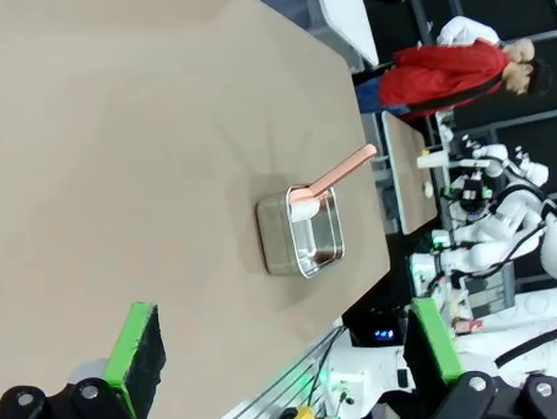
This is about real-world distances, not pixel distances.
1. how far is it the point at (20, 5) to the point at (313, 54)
0.72 m
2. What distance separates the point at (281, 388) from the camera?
0.86 m
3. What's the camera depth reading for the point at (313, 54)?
0.94 m
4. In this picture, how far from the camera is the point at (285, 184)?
0.70 m
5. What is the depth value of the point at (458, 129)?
4.69 m
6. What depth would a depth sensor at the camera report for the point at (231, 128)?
0.59 m
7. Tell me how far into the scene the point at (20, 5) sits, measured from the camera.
0.31 m
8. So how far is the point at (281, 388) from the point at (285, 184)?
0.44 m
